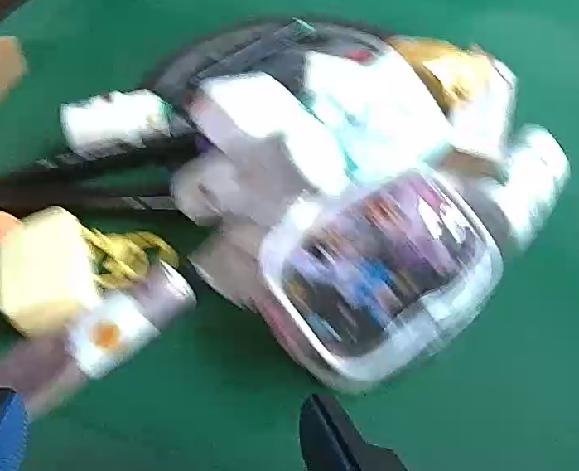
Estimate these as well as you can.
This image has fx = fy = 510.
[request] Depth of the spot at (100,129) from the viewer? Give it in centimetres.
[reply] About 28.0 cm
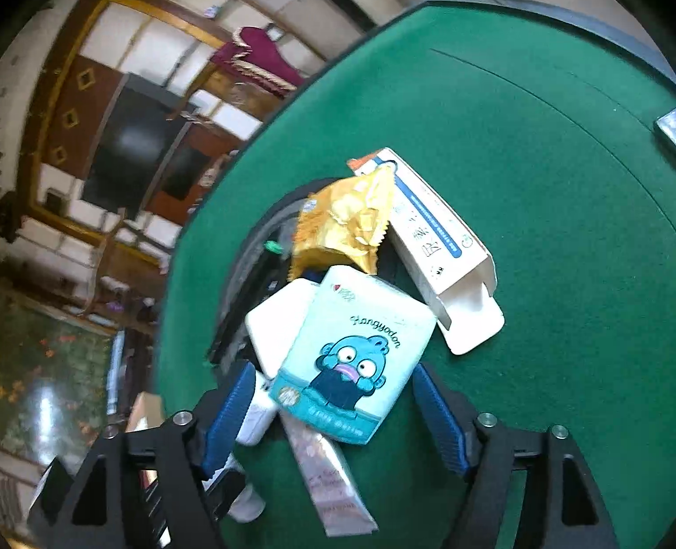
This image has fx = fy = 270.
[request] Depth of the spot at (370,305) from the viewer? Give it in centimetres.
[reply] About 12.3 cm
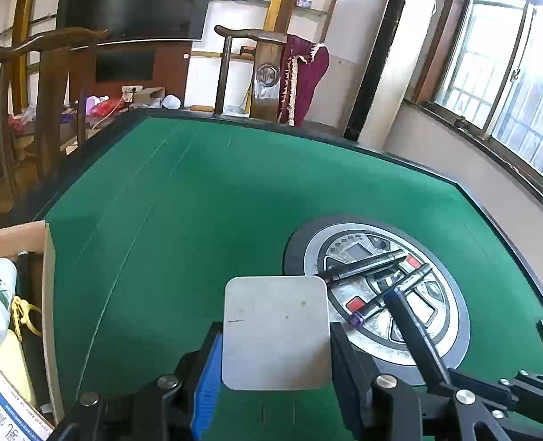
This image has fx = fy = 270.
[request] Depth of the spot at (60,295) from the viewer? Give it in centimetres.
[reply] About 17.0 cm
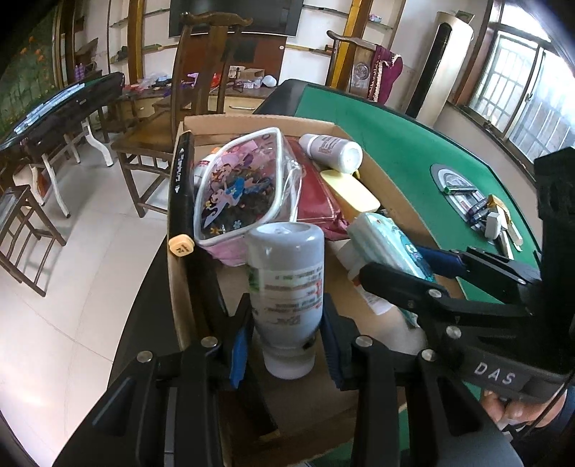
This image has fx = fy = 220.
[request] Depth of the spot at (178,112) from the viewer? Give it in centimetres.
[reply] About 58.9 cm
